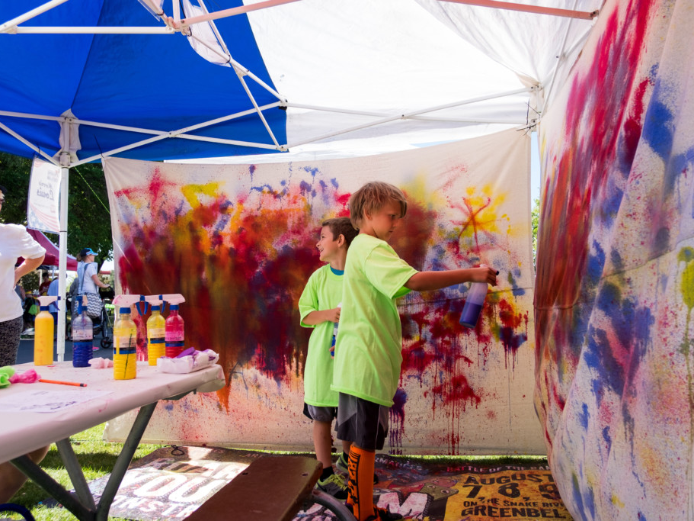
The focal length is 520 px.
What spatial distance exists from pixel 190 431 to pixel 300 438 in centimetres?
89

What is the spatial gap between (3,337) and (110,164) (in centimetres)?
168

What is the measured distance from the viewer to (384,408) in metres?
2.35

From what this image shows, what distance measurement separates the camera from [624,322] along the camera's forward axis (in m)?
1.72

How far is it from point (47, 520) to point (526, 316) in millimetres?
3088

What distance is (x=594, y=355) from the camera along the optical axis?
1.96m

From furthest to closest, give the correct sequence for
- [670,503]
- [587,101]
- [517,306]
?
[517,306], [587,101], [670,503]

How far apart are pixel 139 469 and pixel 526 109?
363 centimetres

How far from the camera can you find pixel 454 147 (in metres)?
3.81

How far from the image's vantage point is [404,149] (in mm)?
4426

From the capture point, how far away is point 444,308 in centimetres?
379

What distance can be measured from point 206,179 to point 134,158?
0.71 m

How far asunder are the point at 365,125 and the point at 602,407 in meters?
2.59

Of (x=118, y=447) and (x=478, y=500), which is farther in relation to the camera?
(x=118, y=447)

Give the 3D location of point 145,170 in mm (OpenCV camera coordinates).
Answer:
(-1634, -730, 4192)

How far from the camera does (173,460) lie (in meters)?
3.70

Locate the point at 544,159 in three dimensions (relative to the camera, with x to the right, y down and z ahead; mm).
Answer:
(1149, -586, 3061)

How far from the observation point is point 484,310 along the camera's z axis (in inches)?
146

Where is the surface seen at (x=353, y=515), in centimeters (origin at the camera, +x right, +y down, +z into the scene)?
(3, 110, 225)

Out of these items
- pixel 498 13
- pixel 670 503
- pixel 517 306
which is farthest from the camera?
pixel 517 306

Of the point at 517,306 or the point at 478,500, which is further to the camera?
the point at 517,306

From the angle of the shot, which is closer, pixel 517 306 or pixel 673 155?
pixel 673 155

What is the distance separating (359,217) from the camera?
2463 mm
